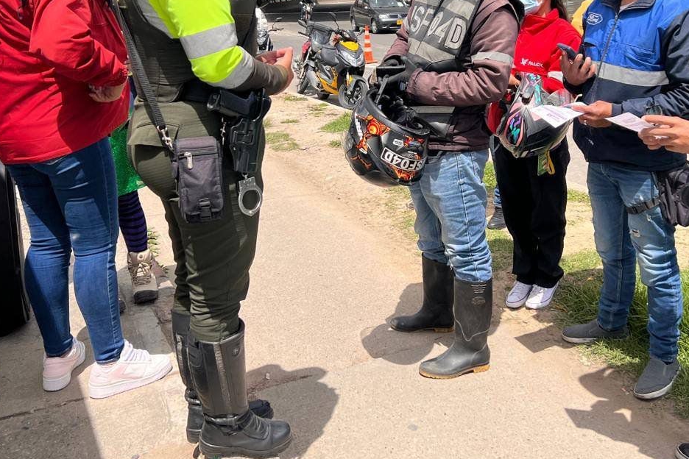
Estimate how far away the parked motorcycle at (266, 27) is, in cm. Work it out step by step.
Endpoints: (260, 7), (264, 52)
Real span ≈ 35.9 cm
Span in pixels = sqrt((264 - 260)^2 + (52 - 7)^2) = 45 px
Focal length ≈ 660 px
Depth = focal length * real span / span in pixels = 660 * 35.9 / 45 = 526.5 cm
